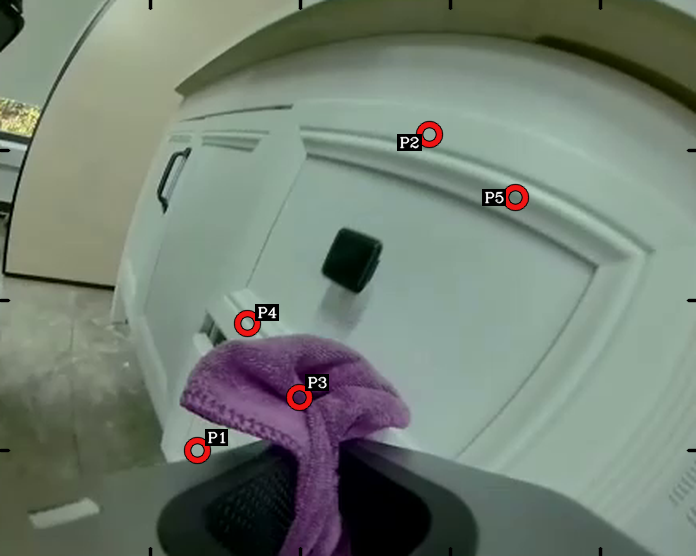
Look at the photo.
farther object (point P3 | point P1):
Point P1
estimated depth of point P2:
13.0 centimetres
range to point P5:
10.4 centimetres
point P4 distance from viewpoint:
18.2 centimetres
